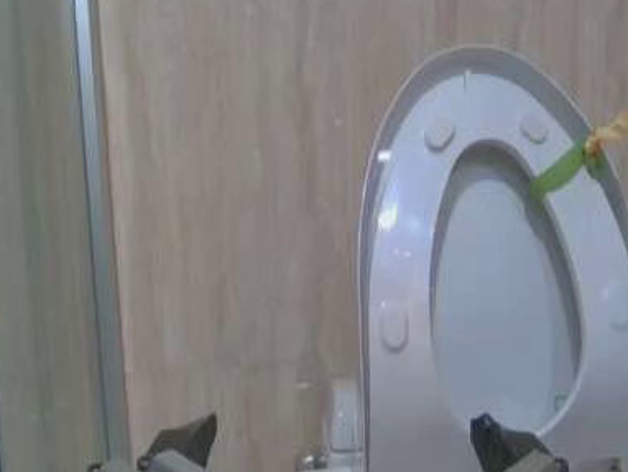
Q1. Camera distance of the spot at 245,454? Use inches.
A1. I'd say 39.8 in.

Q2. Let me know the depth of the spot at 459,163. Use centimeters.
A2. Approximately 74.3 cm.

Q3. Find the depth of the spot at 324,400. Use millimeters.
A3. Close to 1025 mm.

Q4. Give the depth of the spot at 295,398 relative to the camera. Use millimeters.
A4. It's roughly 1019 mm from the lens.

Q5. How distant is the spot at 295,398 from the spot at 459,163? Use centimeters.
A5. I'd say 47.9 cm.

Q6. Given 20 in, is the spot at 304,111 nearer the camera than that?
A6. Nope.

